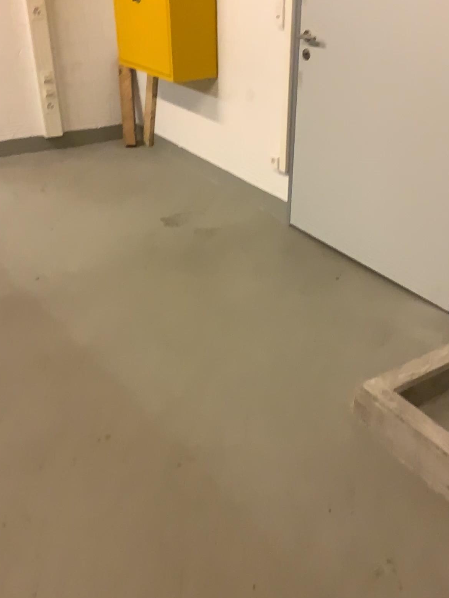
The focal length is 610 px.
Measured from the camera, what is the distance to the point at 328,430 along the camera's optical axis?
2.04 metres

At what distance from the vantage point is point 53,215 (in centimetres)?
366

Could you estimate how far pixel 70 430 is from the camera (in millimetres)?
2065

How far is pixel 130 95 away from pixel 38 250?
1.85 meters

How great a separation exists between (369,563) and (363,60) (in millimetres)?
1989

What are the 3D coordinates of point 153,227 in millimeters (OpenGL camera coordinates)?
(-405, 411, -3485)

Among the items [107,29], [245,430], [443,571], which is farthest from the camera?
[107,29]

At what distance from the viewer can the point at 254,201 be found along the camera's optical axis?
3.76 metres

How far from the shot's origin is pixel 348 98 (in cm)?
274

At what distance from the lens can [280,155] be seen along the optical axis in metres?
3.32

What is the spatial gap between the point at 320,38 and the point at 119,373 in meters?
1.78

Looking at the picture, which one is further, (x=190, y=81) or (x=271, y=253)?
(x=190, y=81)

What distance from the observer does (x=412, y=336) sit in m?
2.52

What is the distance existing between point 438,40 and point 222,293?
1.38m

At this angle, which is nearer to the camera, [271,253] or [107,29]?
[271,253]

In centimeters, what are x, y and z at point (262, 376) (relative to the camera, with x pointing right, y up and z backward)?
(14, -29, -229)

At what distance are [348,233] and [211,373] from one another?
1142mm

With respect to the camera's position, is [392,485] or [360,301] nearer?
[392,485]

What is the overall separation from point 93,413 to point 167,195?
2.05 m

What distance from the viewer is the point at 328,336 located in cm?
252

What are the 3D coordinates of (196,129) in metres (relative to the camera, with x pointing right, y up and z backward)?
(-0.19, 1.14, -4.06)

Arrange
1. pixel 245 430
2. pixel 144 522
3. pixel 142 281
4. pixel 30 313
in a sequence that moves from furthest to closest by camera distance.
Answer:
1. pixel 142 281
2. pixel 30 313
3. pixel 245 430
4. pixel 144 522

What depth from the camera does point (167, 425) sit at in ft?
6.81
